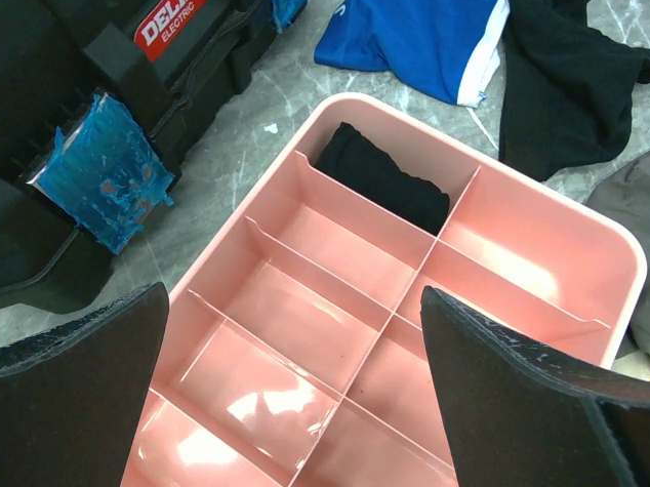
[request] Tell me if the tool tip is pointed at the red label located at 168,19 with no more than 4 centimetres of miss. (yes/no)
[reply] No
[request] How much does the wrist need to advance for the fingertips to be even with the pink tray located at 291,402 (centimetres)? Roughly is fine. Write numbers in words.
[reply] Three centimetres
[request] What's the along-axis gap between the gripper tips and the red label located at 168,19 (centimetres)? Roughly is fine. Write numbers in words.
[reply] Nineteen centimetres
